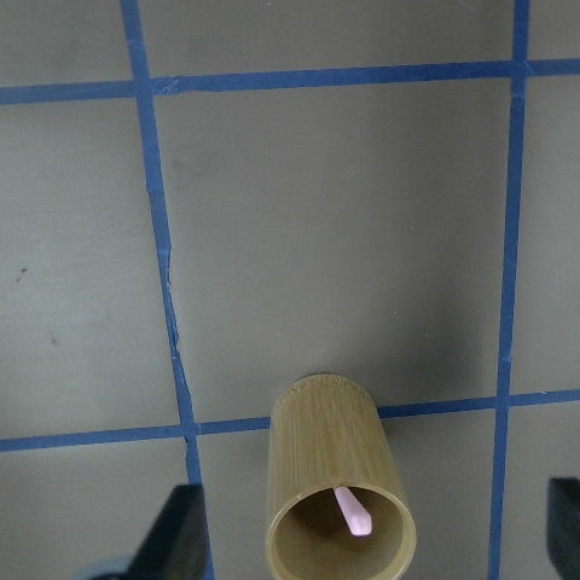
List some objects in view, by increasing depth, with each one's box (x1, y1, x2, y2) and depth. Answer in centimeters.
1. pink stick: [334, 487, 372, 536]; 29.6 cm
2. wooden cup: [266, 375, 416, 580]; 33.6 cm

